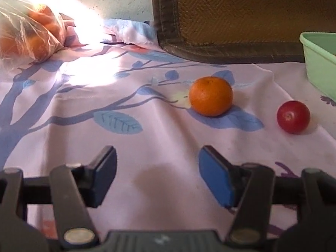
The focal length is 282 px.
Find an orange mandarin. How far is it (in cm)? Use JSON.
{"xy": [210, 96], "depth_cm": 23.1}
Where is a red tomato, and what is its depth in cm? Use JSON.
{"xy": [293, 116], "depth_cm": 21.4}
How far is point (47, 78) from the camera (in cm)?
27.8
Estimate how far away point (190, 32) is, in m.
0.41
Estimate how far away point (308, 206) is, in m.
0.07
